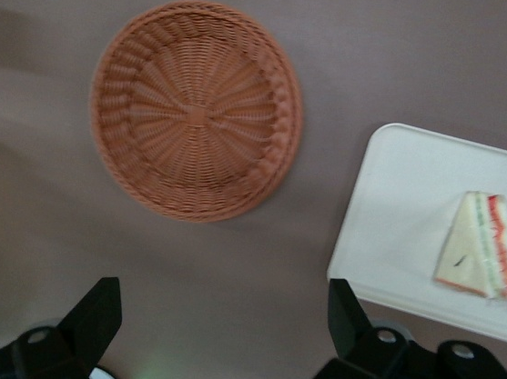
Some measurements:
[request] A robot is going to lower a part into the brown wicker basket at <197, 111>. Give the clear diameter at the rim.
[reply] 27.3 cm.
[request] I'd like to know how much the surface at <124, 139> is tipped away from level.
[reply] 52°.
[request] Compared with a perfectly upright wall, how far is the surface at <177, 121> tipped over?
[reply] 87°.
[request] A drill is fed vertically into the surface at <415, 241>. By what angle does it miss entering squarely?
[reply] 0°.
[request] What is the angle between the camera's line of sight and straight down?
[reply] 16°.
